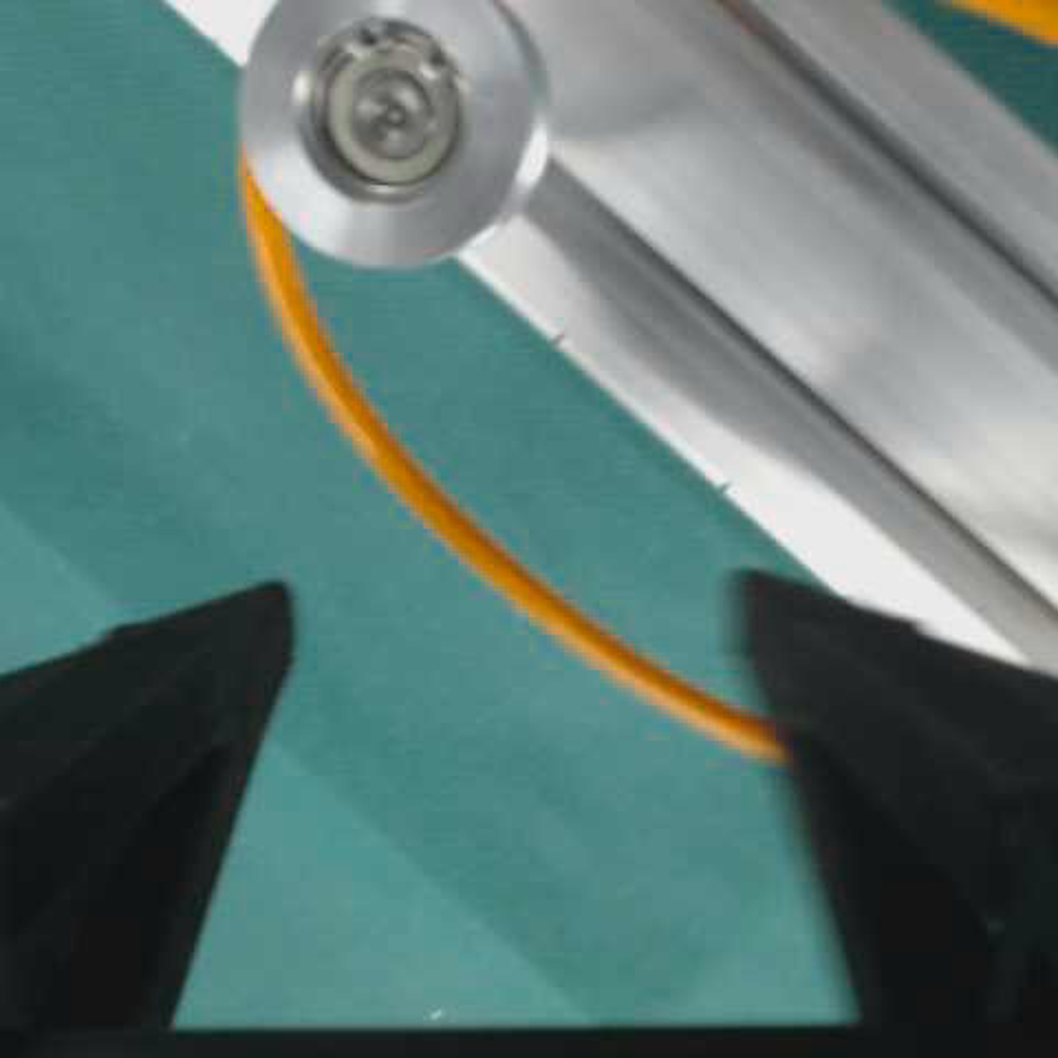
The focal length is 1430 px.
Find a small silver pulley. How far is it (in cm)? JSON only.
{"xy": [393, 115], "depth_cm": 15.4}
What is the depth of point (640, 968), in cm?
25.0
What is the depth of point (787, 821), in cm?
23.7
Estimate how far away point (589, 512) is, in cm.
23.0
